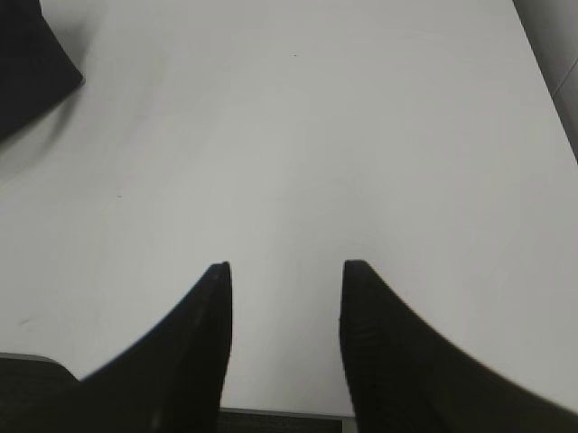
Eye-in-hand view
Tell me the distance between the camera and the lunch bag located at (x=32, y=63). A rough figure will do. ~41 centimeters.
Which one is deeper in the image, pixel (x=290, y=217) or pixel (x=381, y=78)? Pixel (x=381, y=78).
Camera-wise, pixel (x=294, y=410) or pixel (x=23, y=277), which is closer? Pixel (x=294, y=410).
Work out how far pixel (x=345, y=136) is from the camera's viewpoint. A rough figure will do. ~45 centimeters.
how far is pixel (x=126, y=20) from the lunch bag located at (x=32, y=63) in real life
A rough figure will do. ~17 centimeters.
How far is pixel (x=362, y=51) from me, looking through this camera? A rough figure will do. ~53 centimeters.
